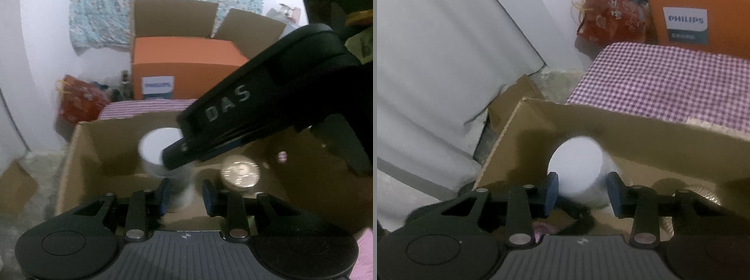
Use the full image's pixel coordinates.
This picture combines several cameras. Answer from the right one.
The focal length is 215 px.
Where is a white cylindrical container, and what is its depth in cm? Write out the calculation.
Pixel: (576, 162)
Edge pixels: (571, 201), (596, 142)
Span in the image = √((596 − 571)² + (201 − 142)²) = 64 px
Actual span ≈ 4.7 cm
Distance from the camera = focal length × actual span ÷ span in the image = 215 × 4.7 ÷ 64 = 15.8 cm
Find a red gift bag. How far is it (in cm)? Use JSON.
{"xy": [610, 19], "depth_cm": 77.9}
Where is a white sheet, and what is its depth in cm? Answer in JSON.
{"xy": [427, 45], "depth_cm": 71.1}
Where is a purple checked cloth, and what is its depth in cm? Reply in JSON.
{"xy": [685, 79], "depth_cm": 28.3}
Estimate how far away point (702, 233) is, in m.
0.054
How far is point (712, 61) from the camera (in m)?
0.274
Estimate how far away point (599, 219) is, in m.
0.235
